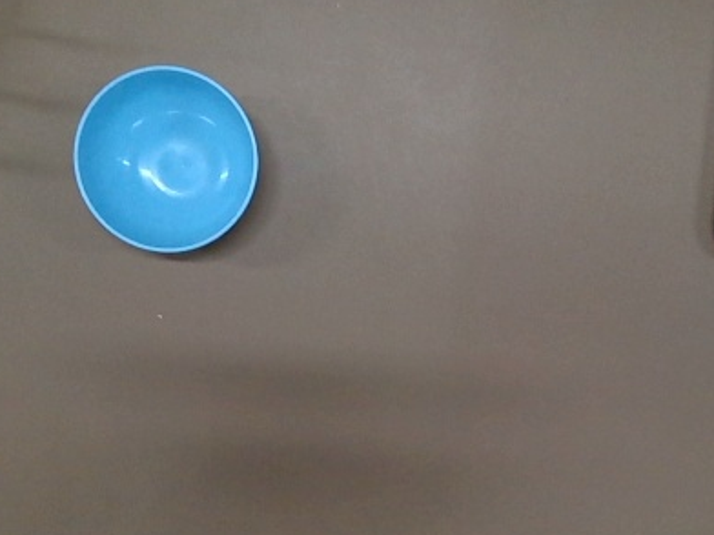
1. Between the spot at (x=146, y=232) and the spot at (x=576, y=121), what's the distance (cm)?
Around 35.0 cm, point to point.
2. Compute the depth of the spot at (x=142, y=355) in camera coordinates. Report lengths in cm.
The spot at (x=142, y=355) sits about 57.9 cm away.
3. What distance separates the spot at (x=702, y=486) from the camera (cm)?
Approximately 59.2 cm.
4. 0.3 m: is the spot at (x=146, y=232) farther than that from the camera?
yep
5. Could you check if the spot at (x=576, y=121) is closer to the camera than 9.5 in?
nope
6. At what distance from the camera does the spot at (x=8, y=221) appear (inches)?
The spot at (x=8, y=221) sits about 22.5 in away.
